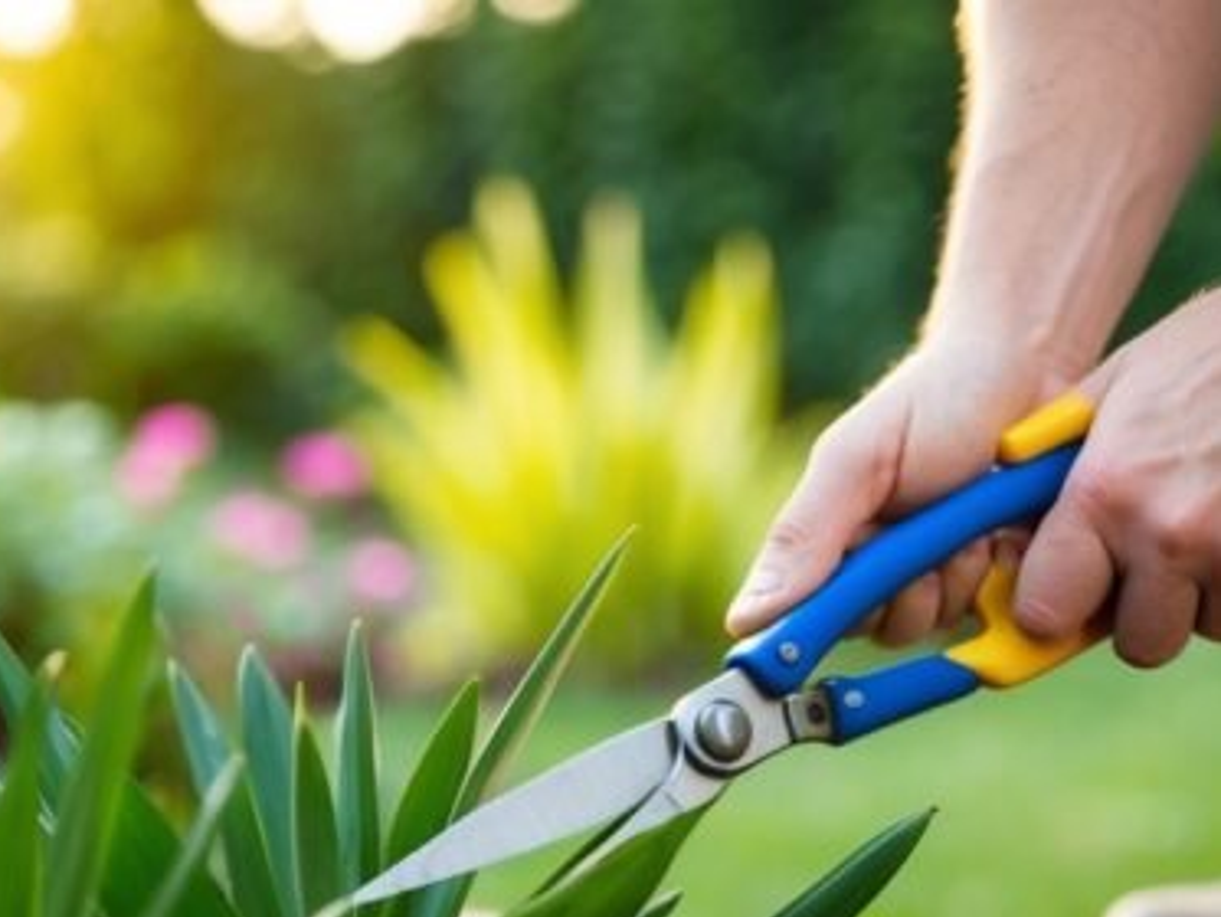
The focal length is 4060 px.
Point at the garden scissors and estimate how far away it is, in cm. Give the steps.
Pixel: (783, 676)
Edges: (364, 898), (1091, 414)
Span in the image = √((1091 − 364)² + (898 − 414)²) = 873 px
Physical span ≈ 25.5 cm
Distance = focal length × physical span / span in the image = 4060 × 25.5 / 873 = 118.6 cm
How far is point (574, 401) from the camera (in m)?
4.316
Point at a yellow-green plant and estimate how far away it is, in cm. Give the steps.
Pixel: (577, 437)
Edges: (525, 188), (623, 673)
Span in the image = √((623 − 525)² + (673 − 188)²) = 495 px
Physical span ≈ 52.5 cm
Distance = focal length × physical span / span in the image = 4060 × 52.5 / 495 = 430.6 cm
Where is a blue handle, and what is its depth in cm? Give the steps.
Pixel: (898, 568)
Edges: (747, 673), (1078, 443)
Span in the image = √((1078 − 747)² + (673 − 443)²) = 403 px
Physical span ≈ 12.1 cm
Distance = focal length × physical span / span in the image = 4060 × 12.1 / 403 = 121.9 cm
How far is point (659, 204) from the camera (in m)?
6.136
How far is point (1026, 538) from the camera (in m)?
1.282
